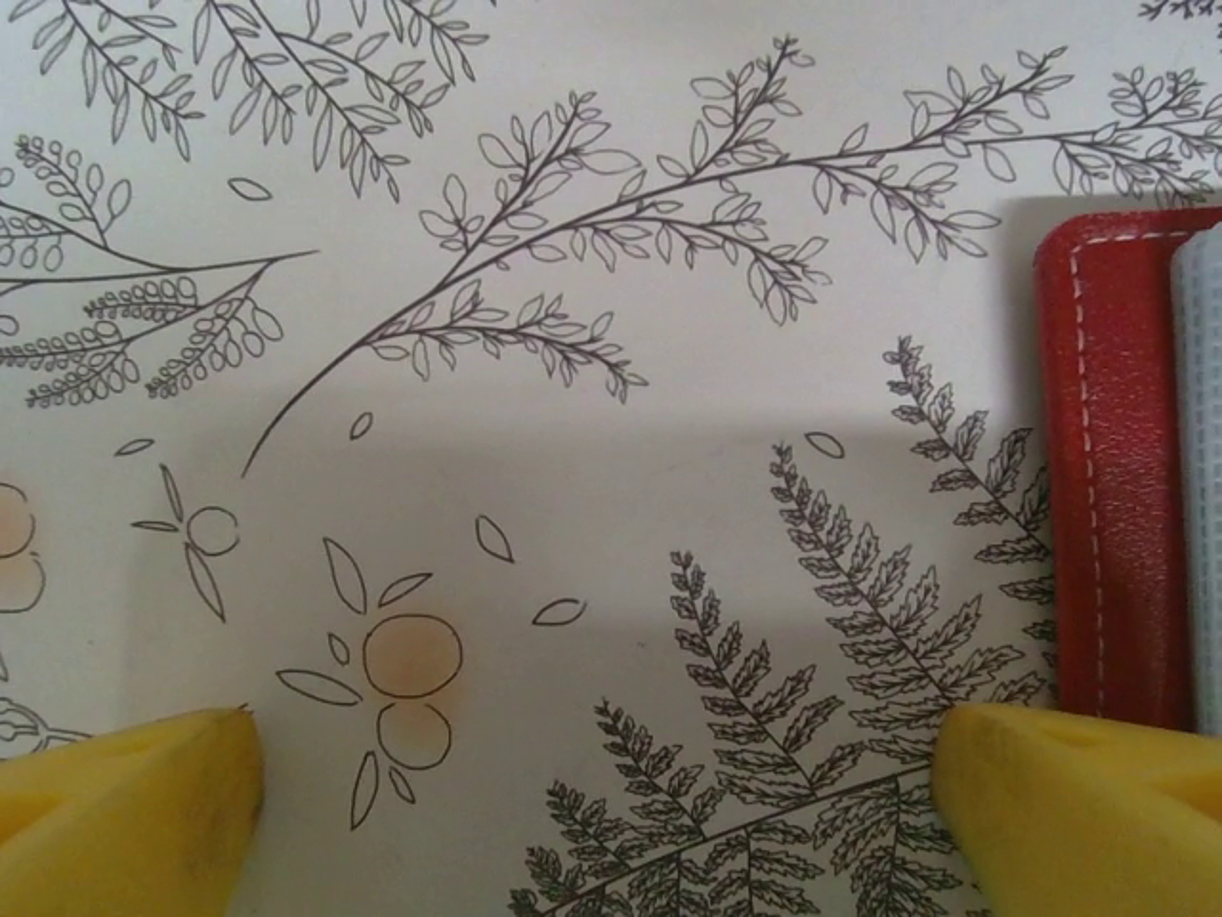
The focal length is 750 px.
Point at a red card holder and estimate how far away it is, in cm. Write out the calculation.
Location: (1104, 266)
Edge pixels: (1101, 714), (1130, 213)
Size in pixels = sqrt((1130 - 1101)**2 + (714 - 213)**2) = 502 px
Real size ~ 5.8 cm
Depth = focal length * real size / size in pixels = 750 * 5.8 / 502 = 8.7 cm
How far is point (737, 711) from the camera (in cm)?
9.2
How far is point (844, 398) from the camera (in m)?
0.09
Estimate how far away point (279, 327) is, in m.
0.10
